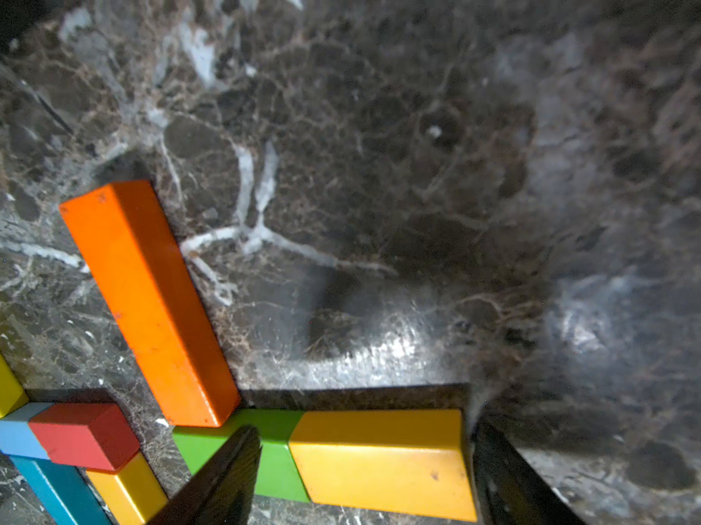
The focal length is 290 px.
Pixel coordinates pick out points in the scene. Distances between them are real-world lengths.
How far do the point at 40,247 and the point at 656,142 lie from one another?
220 millimetres

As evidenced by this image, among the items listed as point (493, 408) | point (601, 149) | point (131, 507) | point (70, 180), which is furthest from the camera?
point (131, 507)

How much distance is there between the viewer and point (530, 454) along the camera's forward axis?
9.0 cm

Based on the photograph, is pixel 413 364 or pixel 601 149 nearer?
pixel 601 149

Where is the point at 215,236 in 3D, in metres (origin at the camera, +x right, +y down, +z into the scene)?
(-0.046, -0.008, 0.104)

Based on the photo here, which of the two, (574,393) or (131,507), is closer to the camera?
(574,393)

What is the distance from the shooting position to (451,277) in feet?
0.264

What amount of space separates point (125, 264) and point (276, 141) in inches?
2.57

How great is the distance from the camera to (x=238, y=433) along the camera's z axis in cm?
8.8

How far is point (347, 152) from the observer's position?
79 millimetres

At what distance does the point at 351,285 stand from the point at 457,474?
6.0 cm

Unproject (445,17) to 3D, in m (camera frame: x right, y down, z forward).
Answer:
(0.020, -0.049, 0.063)

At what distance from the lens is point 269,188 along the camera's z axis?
91 millimetres

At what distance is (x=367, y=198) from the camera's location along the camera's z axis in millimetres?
81

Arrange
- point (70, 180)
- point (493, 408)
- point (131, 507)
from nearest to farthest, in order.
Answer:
point (493, 408)
point (70, 180)
point (131, 507)

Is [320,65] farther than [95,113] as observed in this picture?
No

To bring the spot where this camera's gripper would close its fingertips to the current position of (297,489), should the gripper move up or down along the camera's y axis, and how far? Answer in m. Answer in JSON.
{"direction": "down", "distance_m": 0.029}

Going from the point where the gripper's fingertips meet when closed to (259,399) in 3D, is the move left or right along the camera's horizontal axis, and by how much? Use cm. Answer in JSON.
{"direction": "left", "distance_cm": 4.3}

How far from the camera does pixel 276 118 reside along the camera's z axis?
0.083 m

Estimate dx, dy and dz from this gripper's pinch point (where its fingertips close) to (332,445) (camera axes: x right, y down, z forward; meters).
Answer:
(-0.011, 0.005, 0.004)

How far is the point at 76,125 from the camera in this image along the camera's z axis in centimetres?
10.8

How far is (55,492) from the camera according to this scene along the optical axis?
20.3 cm

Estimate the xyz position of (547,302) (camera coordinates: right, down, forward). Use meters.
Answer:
(0.051, 0.010, 0.074)

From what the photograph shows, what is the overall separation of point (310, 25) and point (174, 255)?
0.083 m

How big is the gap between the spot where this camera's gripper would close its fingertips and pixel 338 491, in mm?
29

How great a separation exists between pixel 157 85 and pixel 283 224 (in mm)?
54

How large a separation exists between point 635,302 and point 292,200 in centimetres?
9.2
